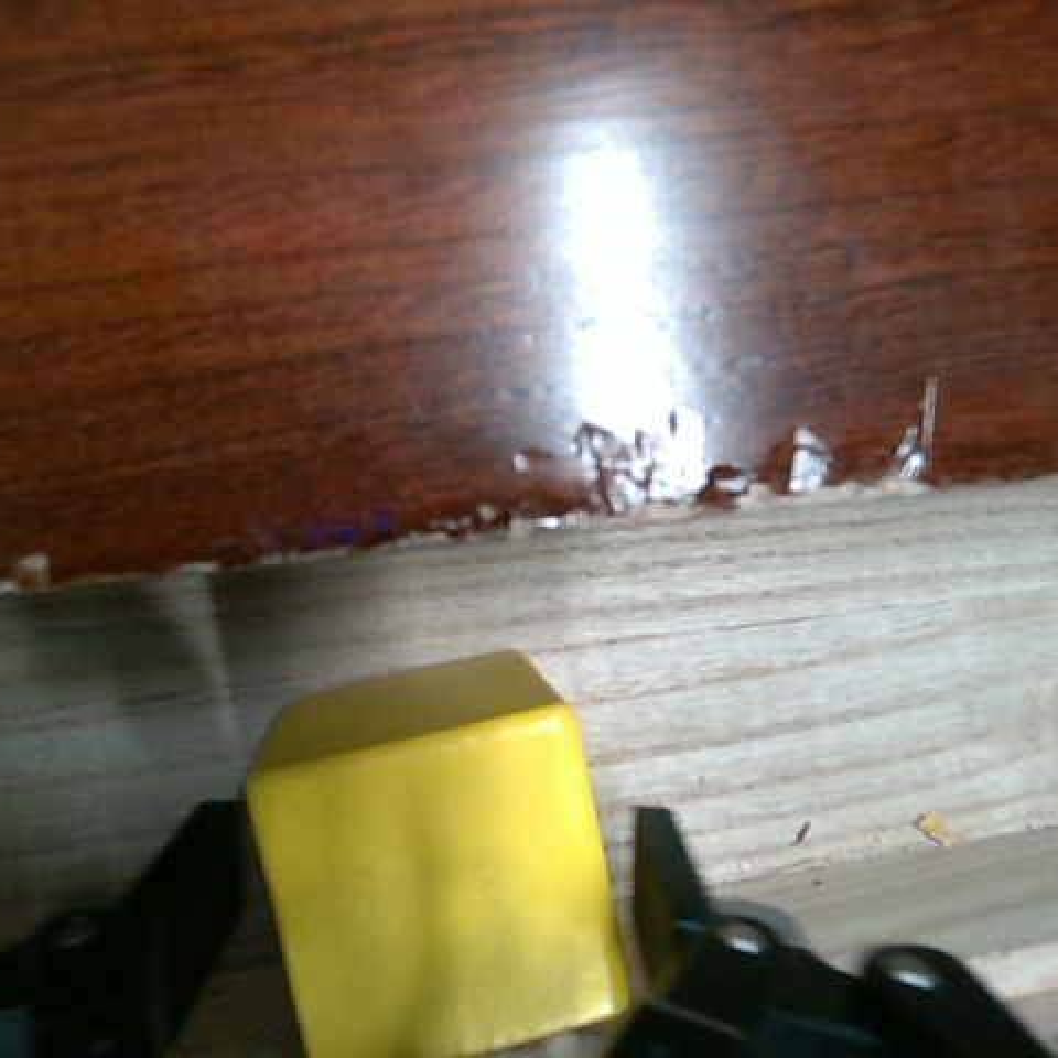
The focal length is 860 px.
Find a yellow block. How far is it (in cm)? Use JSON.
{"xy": [422, 810], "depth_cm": 12.5}
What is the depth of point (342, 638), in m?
0.170
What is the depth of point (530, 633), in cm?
17.4
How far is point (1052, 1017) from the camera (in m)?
0.143
